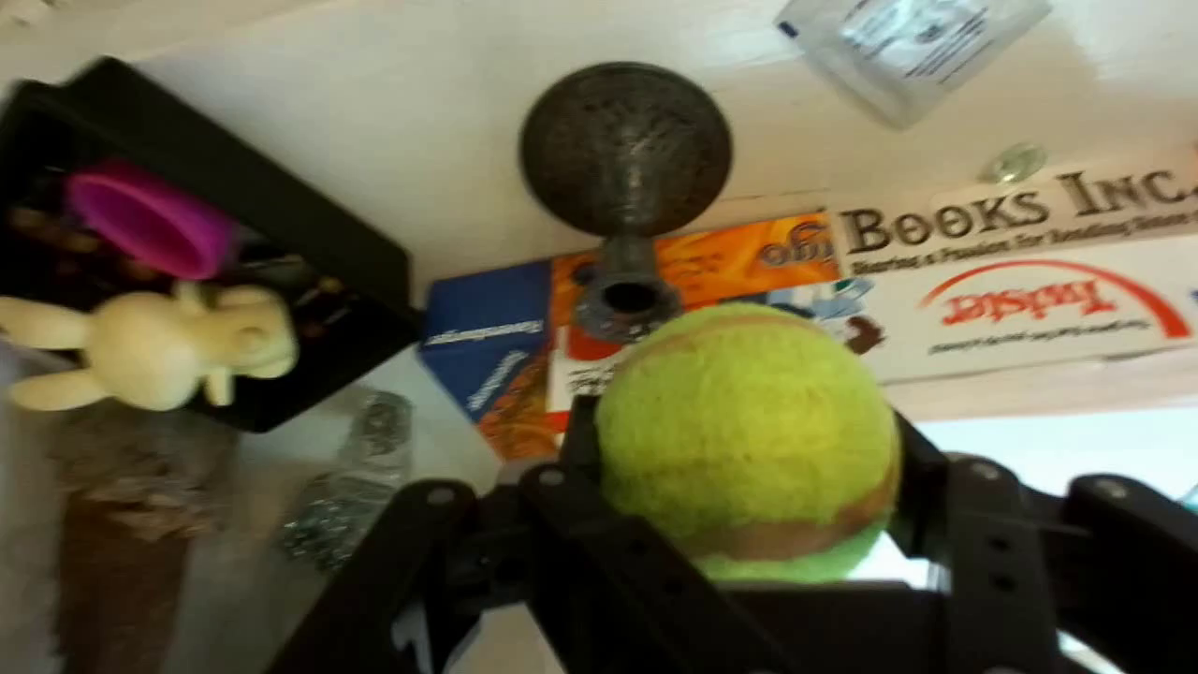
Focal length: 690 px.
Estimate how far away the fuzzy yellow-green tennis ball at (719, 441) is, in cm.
13.5
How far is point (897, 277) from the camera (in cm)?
28.2
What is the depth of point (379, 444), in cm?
45.9
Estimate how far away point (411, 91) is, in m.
0.281
